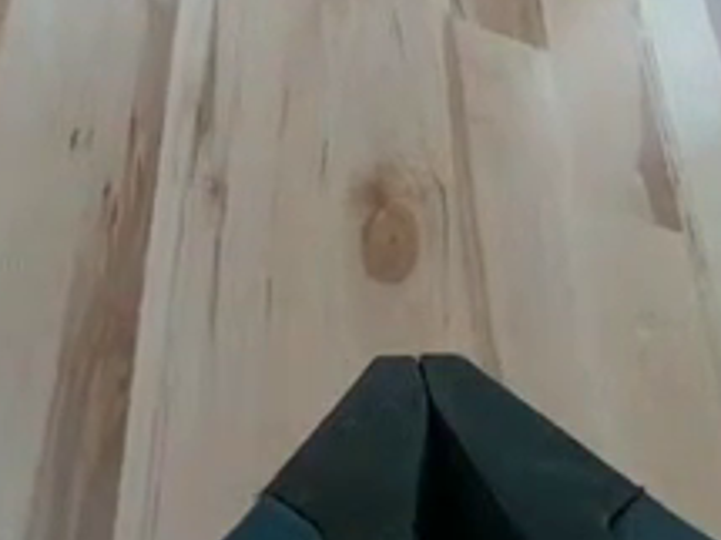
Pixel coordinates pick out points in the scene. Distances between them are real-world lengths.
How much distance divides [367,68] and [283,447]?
131 mm

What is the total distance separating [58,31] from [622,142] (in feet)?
0.631

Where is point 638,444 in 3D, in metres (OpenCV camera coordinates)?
(0.075, 0.047, 0.300)

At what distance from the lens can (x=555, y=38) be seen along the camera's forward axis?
385 millimetres

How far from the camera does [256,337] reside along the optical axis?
259 millimetres

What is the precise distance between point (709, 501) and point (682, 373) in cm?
3.9

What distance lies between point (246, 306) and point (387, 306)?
0.040 meters

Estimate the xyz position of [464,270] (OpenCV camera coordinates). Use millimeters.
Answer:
(29, 0, 303)

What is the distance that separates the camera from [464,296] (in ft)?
0.976

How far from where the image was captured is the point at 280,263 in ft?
0.899

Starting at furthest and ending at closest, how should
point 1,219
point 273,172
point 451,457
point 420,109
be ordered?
point 420,109 > point 273,172 > point 1,219 > point 451,457

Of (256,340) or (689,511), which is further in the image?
(689,511)

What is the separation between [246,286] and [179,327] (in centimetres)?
2.3

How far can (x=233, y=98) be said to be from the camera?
296 mm

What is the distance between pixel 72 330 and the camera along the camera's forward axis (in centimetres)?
23.7

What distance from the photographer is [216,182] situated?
27.7 cm

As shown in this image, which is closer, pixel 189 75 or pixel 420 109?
pixel 189 75

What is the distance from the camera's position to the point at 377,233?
295mm

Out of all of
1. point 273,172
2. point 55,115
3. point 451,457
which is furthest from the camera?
point 273,172

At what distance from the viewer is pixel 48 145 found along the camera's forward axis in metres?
0.259

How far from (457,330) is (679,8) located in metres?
0.218

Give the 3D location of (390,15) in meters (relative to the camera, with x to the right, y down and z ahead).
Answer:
(0.010, -0.082, 0.347)
